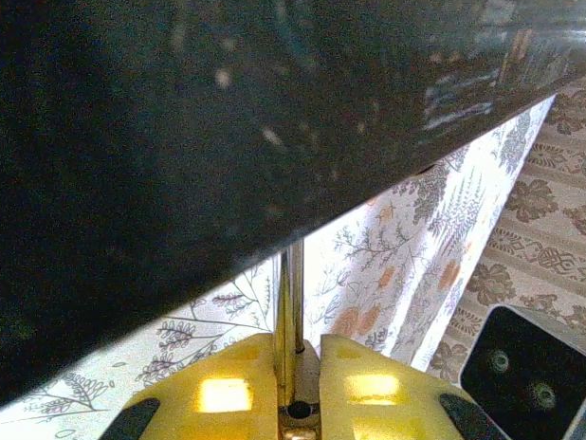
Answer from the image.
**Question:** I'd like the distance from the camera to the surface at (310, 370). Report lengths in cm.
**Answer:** 9.2 centimeters

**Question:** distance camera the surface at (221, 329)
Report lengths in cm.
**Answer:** 16.7 centimeters

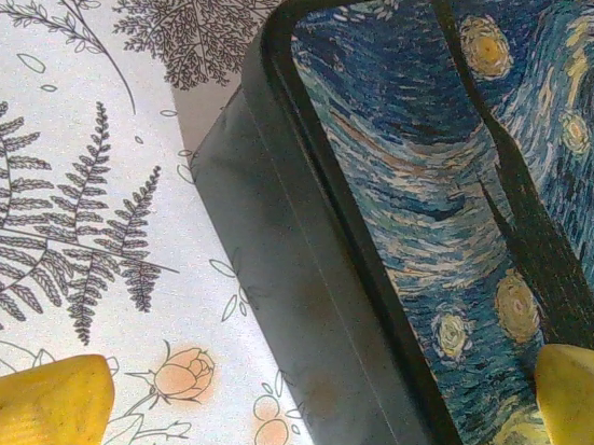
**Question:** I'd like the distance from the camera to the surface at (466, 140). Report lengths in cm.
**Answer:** 9.3 centimeters

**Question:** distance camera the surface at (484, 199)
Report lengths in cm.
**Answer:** 9.3 centimeters

